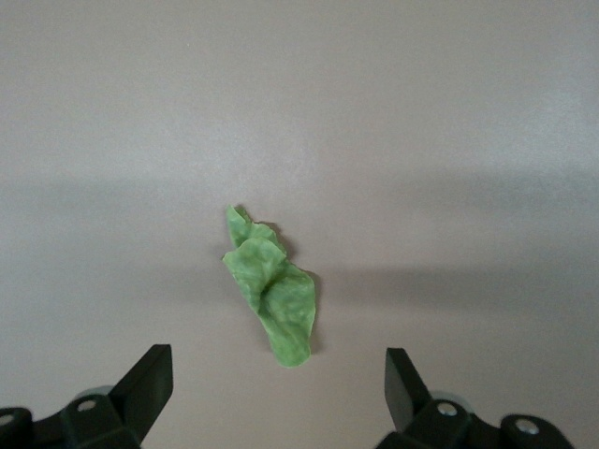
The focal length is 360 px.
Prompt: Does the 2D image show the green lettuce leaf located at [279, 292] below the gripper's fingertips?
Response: No.

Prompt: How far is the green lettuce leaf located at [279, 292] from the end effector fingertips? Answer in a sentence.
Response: Measured at the fingertips, my distance to the green lettuce leaf located at [279, 292] is 14.4 cm.

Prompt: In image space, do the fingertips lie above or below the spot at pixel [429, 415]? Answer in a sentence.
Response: In the picture, the fingertips are above the spot at pixel [429, 415].

